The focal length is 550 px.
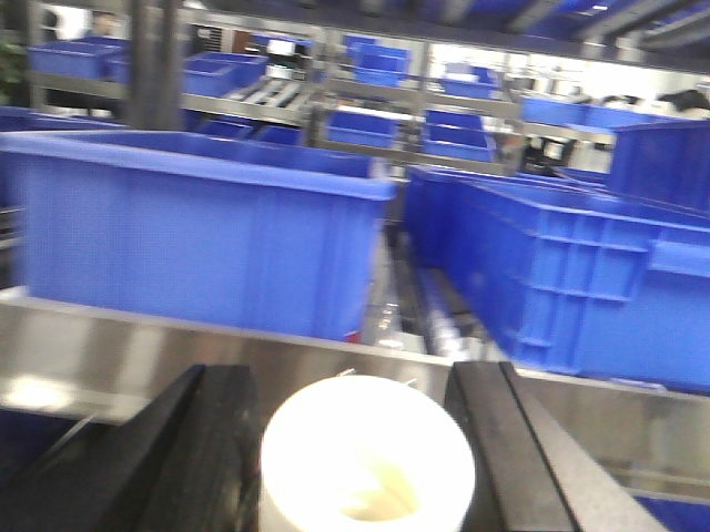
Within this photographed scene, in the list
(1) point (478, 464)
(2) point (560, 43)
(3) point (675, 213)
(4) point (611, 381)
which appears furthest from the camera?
(2) point (560, 43)

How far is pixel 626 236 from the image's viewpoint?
50.8 cm

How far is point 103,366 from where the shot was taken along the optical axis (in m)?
0.460

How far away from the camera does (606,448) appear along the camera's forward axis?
0.490m

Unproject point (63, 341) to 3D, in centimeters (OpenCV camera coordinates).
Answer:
(-23.3, 8.4, 46.1)

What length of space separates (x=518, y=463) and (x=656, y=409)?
48.3 centimetres

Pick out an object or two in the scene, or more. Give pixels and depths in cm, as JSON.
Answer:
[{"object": "white cylindrical valve", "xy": [366, 454], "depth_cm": 9.7}]

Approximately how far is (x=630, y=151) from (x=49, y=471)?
110.4cm

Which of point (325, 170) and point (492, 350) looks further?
point (325, 170)

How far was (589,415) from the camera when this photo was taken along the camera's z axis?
0.485 meters

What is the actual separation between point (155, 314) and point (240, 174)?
0.534 feet

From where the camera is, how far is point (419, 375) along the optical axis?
18.64 inches

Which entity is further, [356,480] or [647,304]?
[647,304]

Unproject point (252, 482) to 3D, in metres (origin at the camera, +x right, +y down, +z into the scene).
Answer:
(-0.017, 0.044, 0.101)

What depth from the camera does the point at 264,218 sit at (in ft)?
1.597

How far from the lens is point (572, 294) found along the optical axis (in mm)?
526

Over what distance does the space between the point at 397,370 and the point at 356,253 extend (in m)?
0.110

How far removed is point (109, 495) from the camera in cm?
6.9
